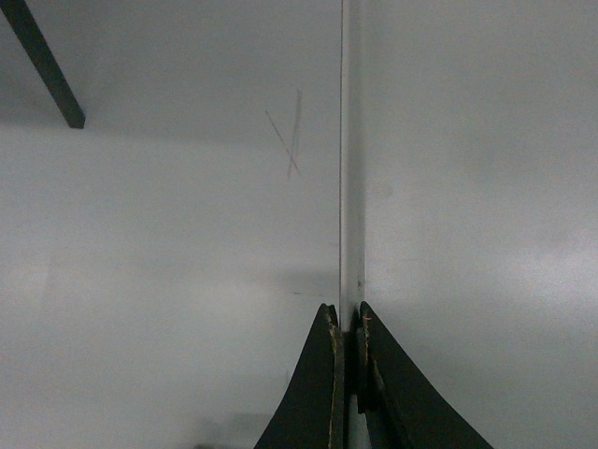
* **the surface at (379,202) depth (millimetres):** 125
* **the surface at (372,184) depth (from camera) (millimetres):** 127
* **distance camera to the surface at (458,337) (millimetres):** 102
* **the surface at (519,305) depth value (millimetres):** 104
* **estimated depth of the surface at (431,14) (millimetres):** 134
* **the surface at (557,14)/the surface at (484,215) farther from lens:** surface at (557,14)
